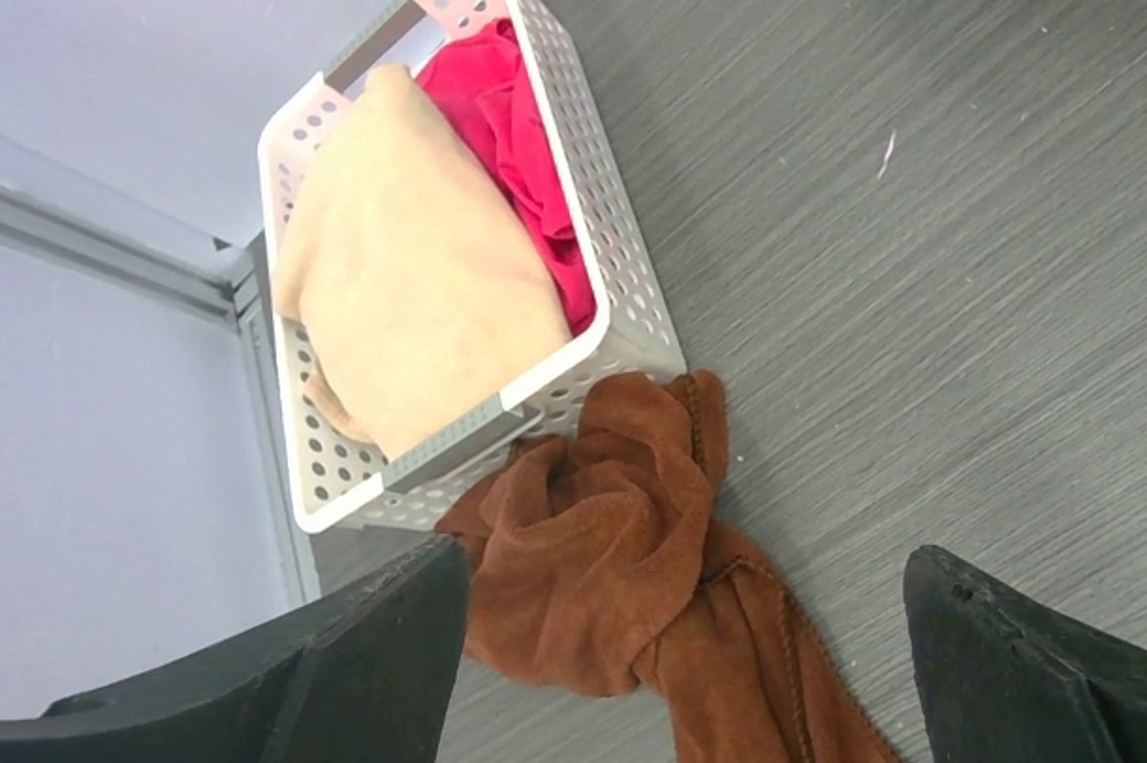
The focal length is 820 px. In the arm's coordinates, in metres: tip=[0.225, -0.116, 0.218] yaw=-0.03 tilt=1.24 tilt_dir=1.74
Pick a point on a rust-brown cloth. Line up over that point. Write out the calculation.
Rust-brown cloth: pixel (628, 596)
Spot straight below the gripper: (944, 641)
Gap right in the image: about -0.108 m
Gap up in the image: about 0.017 m
Image right, in the arm's axes = (cos(yaw), sin(yaw)) = (cos(-0.03), sin(-0.03)) = (1.000, -0.030)
Image up, in the arm's axes = (-sin(yaw), cos(yaw)) = (0.030, 1.000)
Move = gap right * image right + gap up * image up = -0.108 * (1.000, -0.030) + 0.017 * (0.030, 1.000) = (-0.107, 0.020) m
Target = tip + move = (0.225, -0.116) + (-0.107, 0.020) = (0.118, -0.096) m
Length of the move = sqrt((-0.107)^2 + 0.020^2) = 0.109 m
Lined up before moving (within 0.02 m)? 0.109 >= 0.02, so no
